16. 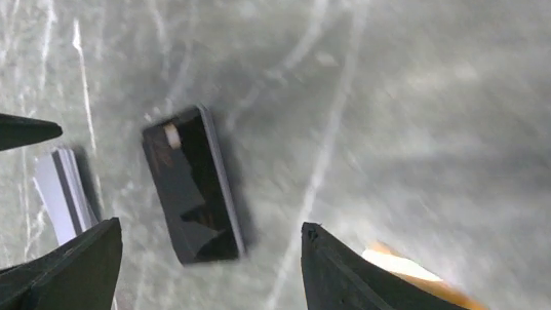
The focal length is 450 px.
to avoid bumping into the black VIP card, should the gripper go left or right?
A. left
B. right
B
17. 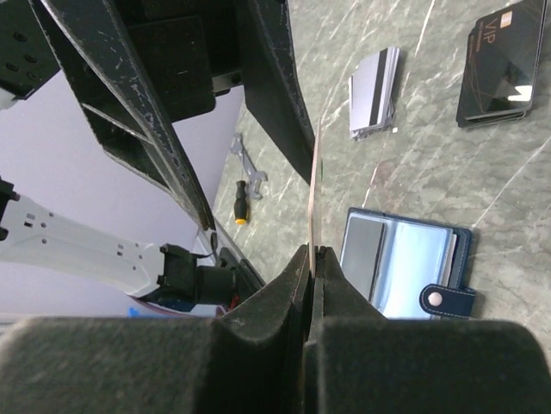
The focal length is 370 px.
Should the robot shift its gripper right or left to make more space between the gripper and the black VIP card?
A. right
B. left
B
